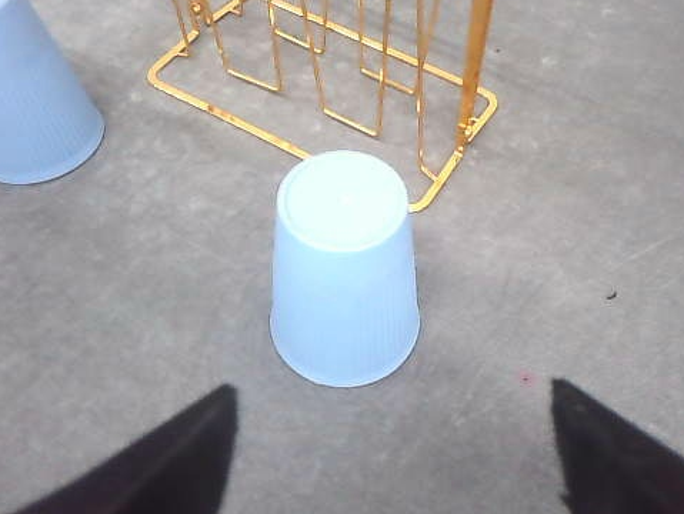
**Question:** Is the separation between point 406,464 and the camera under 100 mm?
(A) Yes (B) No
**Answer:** (B) No

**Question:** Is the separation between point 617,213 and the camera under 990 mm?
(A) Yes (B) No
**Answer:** (A) Yes

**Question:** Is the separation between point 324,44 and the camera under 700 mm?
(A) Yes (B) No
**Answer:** (A) Yes

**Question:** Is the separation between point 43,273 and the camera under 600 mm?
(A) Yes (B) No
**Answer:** (A) Yes

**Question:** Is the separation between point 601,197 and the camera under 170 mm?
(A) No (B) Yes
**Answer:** (A) No

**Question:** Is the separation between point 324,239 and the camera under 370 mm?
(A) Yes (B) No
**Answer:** (A) Yes

